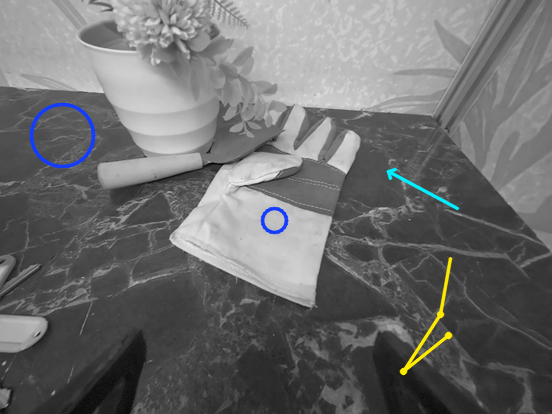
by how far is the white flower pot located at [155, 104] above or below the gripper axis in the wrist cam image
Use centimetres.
up: 7.2
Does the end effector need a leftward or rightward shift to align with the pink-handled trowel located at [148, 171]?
left
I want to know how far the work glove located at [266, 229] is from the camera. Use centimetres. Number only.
21.3
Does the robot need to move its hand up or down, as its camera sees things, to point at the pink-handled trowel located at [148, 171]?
up
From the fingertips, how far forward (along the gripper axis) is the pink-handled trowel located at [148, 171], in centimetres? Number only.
17.3
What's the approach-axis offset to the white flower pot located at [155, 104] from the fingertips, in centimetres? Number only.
16.9
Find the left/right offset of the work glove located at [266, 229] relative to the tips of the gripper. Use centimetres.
right: 1.2
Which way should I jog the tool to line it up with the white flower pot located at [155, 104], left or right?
left
